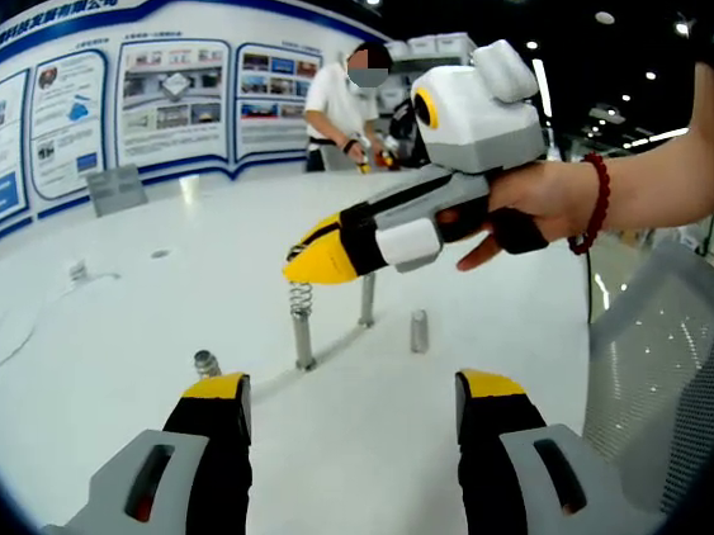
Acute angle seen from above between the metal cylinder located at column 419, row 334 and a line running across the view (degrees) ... 82
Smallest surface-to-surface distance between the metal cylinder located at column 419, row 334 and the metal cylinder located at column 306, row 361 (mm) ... 88
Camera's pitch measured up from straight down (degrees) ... 63
